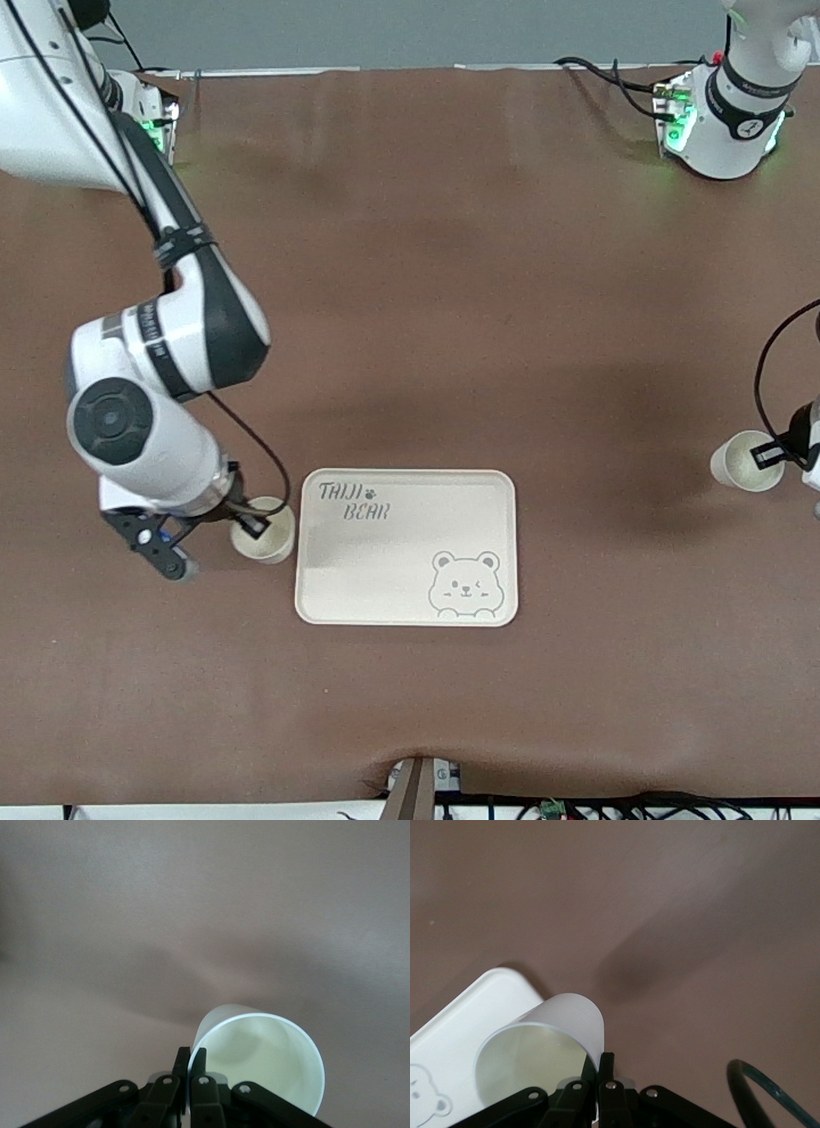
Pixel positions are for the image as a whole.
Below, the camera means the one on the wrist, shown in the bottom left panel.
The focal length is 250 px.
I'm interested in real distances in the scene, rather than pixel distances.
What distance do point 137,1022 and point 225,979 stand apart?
0.361 ft

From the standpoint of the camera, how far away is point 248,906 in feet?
0.81

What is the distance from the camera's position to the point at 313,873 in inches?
9.28

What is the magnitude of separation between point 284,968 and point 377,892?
113 millimetres

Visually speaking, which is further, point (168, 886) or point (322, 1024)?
point (322, 1024)

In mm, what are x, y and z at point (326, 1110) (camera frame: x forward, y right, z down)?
(301, 147, 163)

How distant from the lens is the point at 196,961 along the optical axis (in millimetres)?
261

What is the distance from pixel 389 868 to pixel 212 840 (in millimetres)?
169

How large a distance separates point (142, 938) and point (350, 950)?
214 millimetres

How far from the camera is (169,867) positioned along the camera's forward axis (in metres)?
0.24

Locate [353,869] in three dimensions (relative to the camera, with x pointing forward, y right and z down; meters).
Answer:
(0.234, 0.139, -0.102)

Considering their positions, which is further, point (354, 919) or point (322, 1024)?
point (322, 1024)

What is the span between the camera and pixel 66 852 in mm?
238

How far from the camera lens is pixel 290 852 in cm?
23.2

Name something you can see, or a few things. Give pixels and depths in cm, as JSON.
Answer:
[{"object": "cup", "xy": [266, 1060], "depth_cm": 20.4}]

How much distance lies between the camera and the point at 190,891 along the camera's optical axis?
243 millimetres

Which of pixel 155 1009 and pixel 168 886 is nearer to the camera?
pixel 168 886

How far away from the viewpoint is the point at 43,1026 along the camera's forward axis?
0.936 feet
